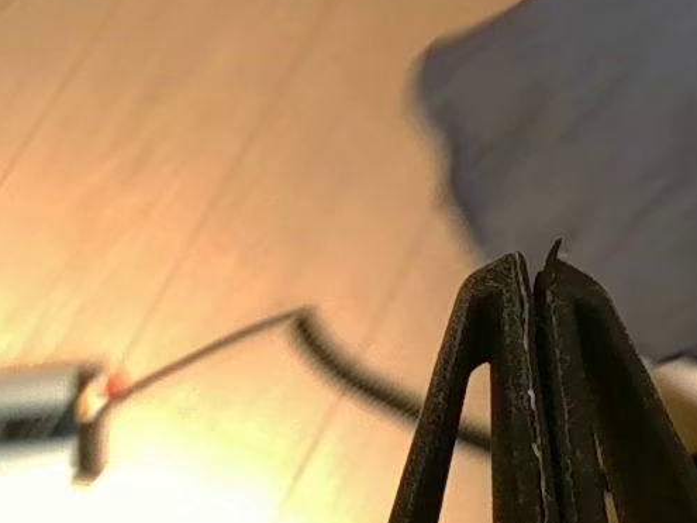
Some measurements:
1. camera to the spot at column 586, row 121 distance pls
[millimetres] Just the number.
404
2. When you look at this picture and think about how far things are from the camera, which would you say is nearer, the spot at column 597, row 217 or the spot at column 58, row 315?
spot at column 597, row 217
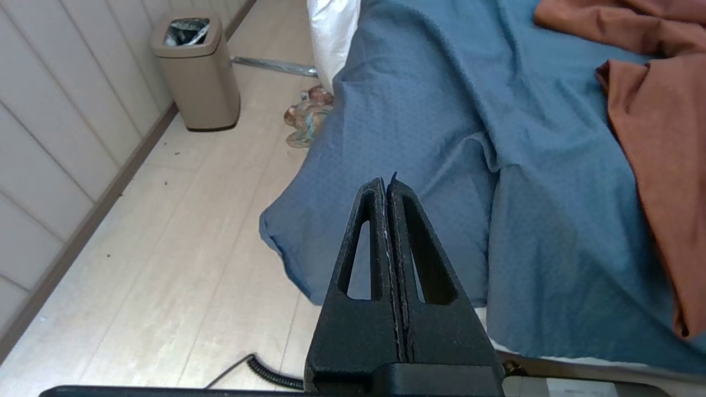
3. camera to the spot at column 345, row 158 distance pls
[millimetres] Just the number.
323
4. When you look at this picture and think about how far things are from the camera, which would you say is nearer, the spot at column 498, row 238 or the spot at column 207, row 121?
spot at column 498, row 238
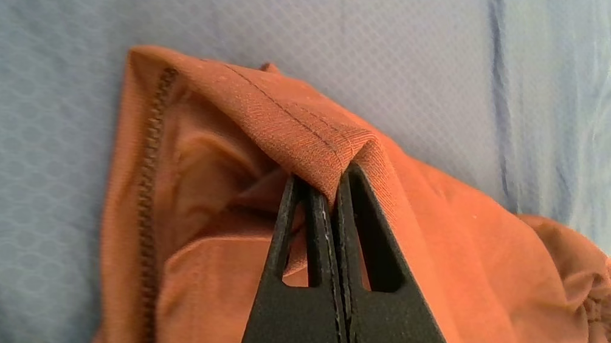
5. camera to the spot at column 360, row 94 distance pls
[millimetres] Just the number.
238
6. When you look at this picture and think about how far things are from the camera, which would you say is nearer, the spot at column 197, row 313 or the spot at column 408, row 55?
spot at column 197, row 313
